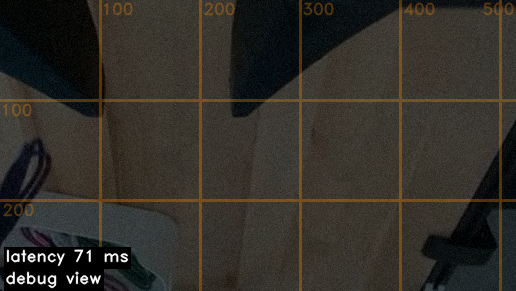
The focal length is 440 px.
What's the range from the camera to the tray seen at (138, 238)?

41.7 centimetres

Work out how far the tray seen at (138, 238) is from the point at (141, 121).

11.7 centimetres

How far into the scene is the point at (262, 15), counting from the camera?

7.1 centimetres

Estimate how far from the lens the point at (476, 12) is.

32.0 centimetres

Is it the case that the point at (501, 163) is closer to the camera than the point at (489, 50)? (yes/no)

no

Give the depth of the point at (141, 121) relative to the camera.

39.3 centimetres

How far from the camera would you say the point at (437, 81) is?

35.0 centimetres

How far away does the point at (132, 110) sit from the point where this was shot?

38.7 centimetres

